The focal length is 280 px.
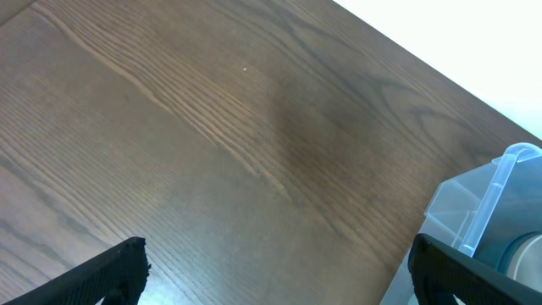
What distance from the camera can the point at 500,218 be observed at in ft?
1.267

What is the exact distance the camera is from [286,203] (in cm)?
39.8

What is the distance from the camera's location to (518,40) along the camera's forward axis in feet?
1.248

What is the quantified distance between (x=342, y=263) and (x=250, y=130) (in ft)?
0.768

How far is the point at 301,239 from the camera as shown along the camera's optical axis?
0.387 metres

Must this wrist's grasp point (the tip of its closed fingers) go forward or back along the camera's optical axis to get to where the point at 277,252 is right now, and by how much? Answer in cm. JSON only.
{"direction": "forward", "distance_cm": 28.2}

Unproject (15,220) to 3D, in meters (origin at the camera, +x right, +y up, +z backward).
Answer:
(-0.325, -0.086, -0.345)

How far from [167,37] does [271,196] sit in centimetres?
30.8

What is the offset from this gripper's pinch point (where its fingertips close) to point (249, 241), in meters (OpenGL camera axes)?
(-0.031, -0.087, -0.281)

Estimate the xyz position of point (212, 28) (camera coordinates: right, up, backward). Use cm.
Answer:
(-10.1, 21.1, -46.3)

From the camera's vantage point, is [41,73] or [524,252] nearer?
[524,252]

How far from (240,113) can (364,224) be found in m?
0.249

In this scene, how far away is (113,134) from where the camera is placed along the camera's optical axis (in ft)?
1.283

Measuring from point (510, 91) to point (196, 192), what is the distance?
0.528 meters

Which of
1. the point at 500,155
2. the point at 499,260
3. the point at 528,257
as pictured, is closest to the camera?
the point at 528,257

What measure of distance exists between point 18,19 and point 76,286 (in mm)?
545

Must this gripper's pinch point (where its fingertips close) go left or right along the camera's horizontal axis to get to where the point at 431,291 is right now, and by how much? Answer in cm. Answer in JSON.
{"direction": "right", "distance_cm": 4.6}

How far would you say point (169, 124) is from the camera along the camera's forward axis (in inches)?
16.01

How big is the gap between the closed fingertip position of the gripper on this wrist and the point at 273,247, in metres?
0.299

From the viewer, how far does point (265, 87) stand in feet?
1.459

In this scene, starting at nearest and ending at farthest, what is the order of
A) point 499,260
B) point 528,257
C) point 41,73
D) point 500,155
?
1. point 528,257
2. point 499,260
3. point 41,73
4. point 500,155

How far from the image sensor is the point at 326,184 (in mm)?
414

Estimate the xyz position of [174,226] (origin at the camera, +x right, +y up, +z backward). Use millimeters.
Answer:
(-132, -99, -368)

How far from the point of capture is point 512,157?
31.1 centimetres

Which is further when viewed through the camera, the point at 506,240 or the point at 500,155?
the point at 500,155

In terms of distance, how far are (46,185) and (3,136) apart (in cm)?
9.3
